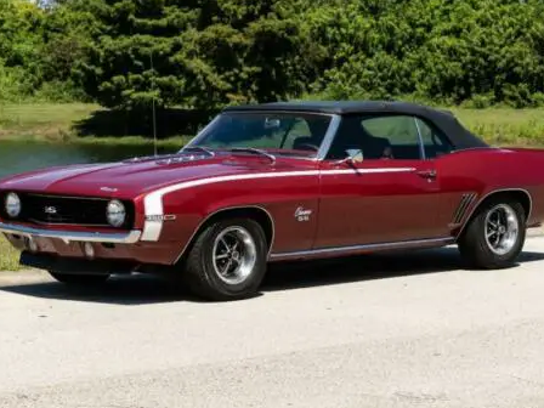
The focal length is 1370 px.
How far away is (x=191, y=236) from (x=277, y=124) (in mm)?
1742

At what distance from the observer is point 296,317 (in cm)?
944

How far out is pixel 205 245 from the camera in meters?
9.79

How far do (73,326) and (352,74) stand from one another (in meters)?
58.7

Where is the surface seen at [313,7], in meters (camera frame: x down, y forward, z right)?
(-10.97, 76.48, 2.34)

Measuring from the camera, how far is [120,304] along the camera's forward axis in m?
9.96

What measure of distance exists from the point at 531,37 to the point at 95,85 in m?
20.6

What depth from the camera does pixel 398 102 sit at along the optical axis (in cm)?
1221

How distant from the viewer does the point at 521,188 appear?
12.0 m

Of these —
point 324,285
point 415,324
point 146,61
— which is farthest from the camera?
point 146,61

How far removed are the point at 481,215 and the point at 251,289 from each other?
2.68 m

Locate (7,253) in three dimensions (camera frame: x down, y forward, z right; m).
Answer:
(0.45, 12.48, -2.40)

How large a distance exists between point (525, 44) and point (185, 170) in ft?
185

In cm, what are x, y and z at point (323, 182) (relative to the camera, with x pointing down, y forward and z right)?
(-16, 1044, 39)

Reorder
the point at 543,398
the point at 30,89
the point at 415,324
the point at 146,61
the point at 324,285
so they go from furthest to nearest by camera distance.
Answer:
the point at 30,89 → the point at 146,61 → the point at 324,285 → the point at 415,324 → the point at 543,398

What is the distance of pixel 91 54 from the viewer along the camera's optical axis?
61170mm

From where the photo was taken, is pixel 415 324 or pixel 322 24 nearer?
pixel 415 324

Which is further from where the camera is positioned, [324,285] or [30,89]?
[30,89]

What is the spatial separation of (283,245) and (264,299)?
426mm

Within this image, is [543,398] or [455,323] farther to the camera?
[455,323]

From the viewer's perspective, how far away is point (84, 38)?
65455mm

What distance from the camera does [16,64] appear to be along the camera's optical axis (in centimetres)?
7342

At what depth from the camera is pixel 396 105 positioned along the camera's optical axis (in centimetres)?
1173
